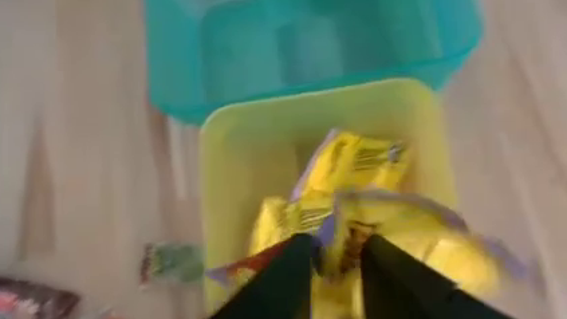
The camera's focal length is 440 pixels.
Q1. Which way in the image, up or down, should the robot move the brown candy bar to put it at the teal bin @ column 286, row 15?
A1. up

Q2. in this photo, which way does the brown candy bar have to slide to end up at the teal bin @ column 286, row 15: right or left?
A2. right

